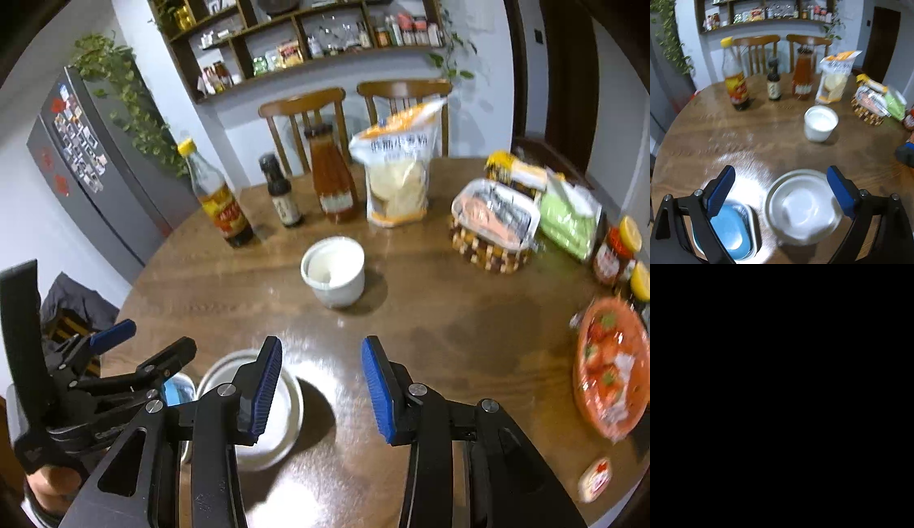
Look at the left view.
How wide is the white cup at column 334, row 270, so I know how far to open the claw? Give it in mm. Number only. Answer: 84
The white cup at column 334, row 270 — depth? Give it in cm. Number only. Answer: 36
